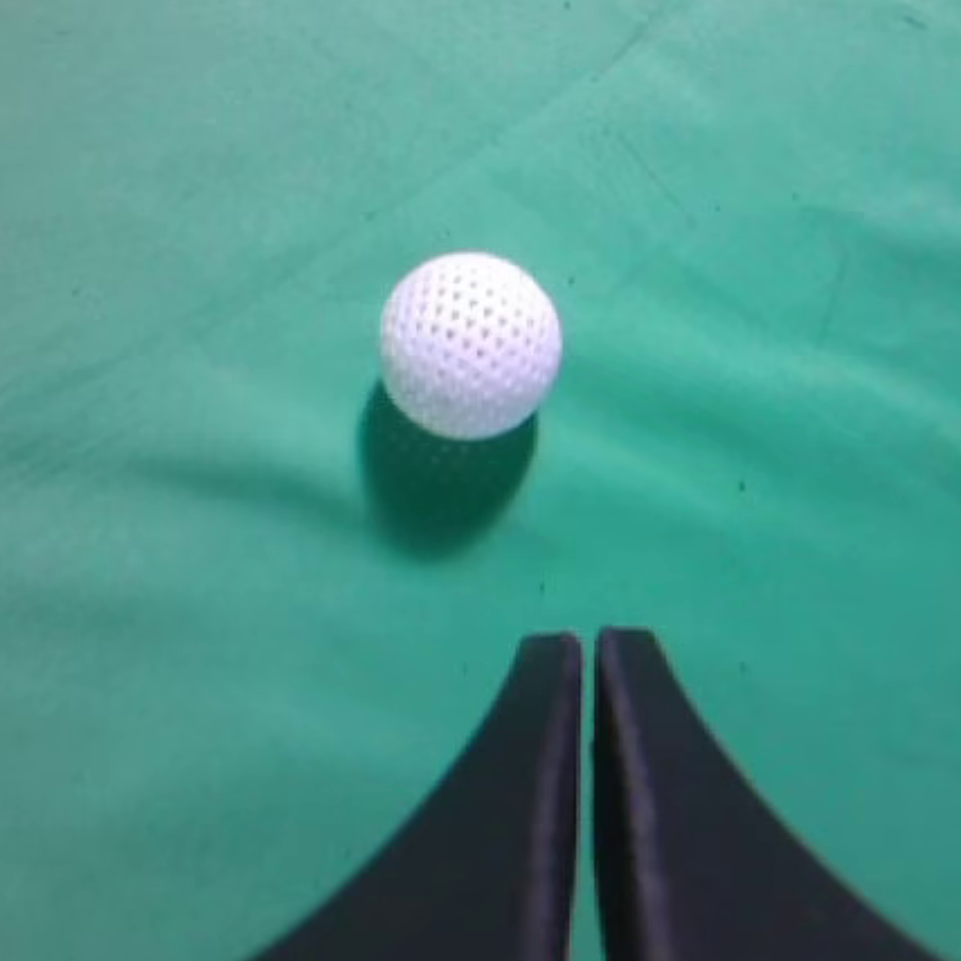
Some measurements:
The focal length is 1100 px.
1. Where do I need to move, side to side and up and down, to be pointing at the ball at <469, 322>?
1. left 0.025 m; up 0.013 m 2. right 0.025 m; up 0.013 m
1. left 0.025 m; up 0.013 m
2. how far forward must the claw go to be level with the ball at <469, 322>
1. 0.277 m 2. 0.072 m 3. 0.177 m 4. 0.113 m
4. 0.113 m
